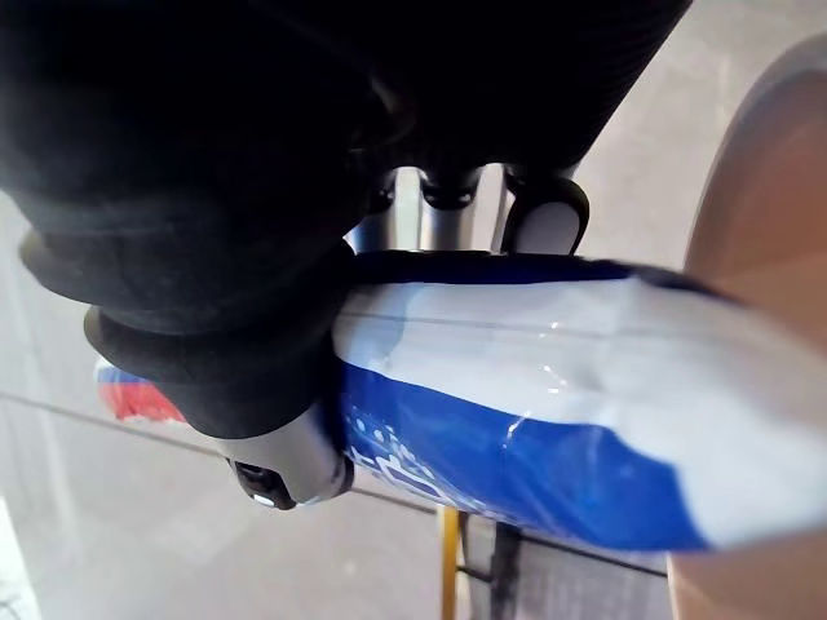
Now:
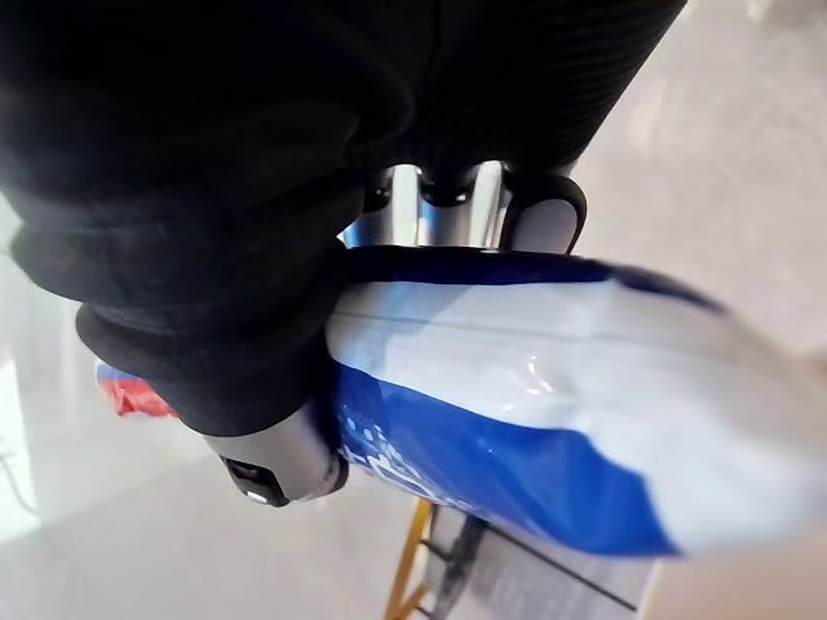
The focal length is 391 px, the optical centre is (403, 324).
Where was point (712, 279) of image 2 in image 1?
[651, 234]
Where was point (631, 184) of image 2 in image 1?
hidden
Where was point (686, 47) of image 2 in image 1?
hidden
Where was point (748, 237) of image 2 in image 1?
[671, 188]
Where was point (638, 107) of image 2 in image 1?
hidden
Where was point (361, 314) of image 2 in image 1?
moved
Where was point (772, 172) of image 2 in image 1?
[673, 126]
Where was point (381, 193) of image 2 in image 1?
on the gripper
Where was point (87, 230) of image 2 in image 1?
on the gripper
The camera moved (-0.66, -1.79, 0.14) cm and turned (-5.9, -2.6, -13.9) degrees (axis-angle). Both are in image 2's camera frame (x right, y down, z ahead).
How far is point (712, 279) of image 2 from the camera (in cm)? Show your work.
Same point in image 1: (651, 234)
Lens distortion: small
With the camera's turn undone = (651, 234) rotated by (5.9, 2.6, 13.9) degrees = (703, 256)
Disparity in y = 256 - 279 = -23 px
Pixels from centre = 256 - 324 = -68 px
Depth = (focal length * move down - pixels from centre * move ahead) / disparity = (391 * (-1.79) - (-68) * 0.14) / (-23) = (-699.89 - (-9.52)) / (-23) = -690.37 / (-23) = 30.0 cm
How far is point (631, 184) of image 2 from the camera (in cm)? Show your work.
Same point in image 1: hidden, so can't triangulate
Estimated depth ~ 32.8 cm
